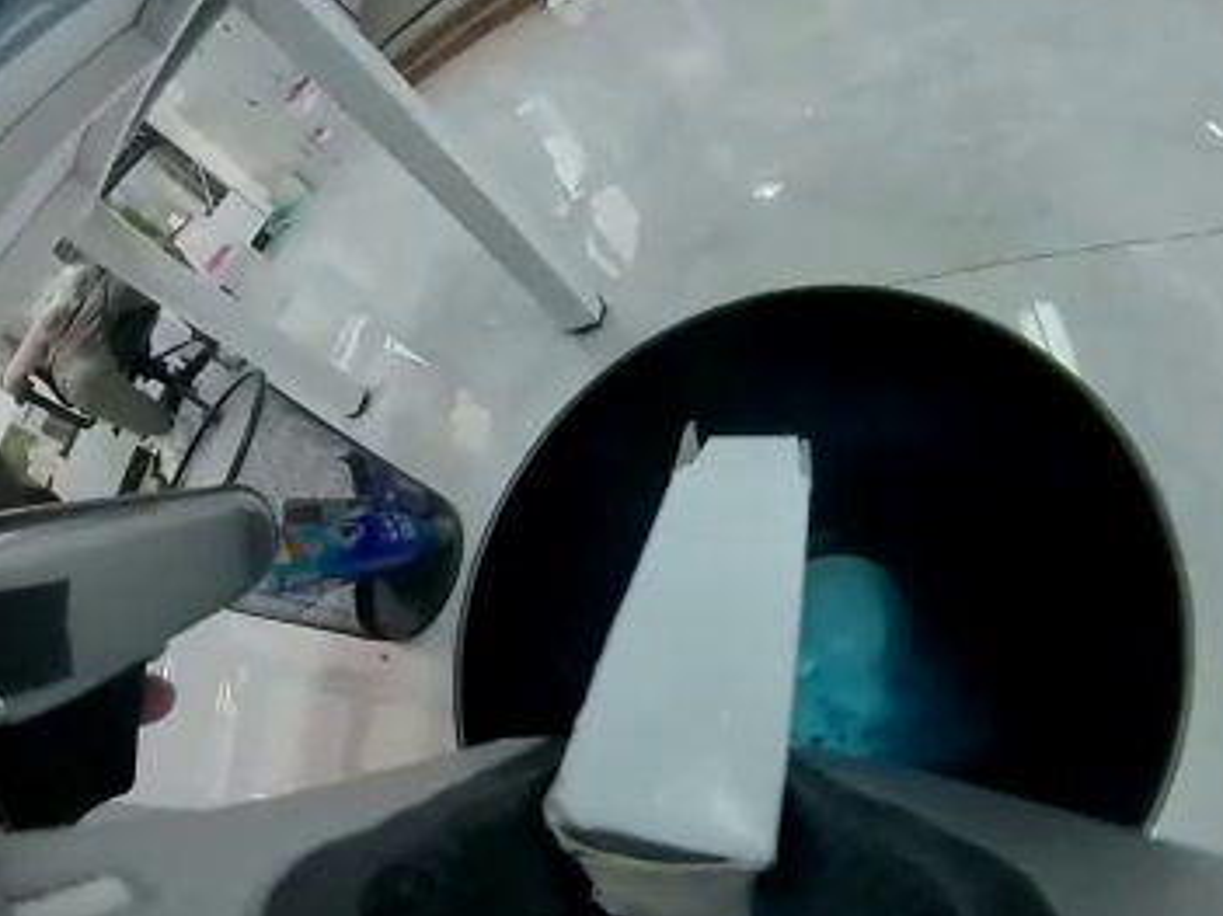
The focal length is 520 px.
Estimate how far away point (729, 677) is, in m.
0.09
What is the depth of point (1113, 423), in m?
0.11
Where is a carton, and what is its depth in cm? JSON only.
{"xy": [698, 646], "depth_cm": 9.7}
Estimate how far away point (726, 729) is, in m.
0.09
